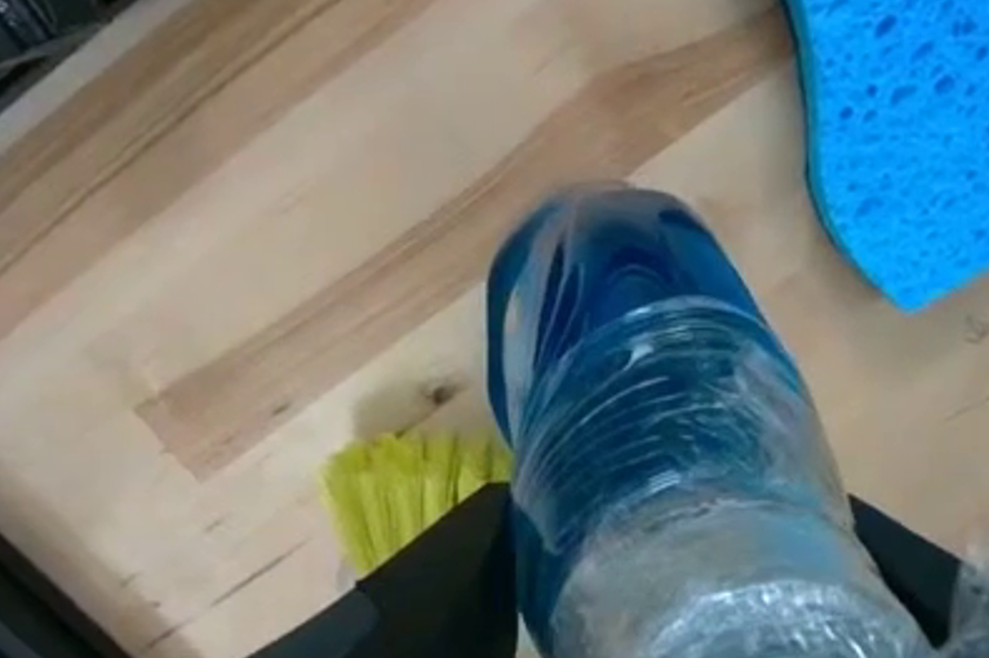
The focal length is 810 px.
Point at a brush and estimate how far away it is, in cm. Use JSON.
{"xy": [404, 489], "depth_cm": 19.0}
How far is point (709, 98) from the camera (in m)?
0.190
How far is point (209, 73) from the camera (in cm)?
18.1
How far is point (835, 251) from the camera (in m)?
0.203
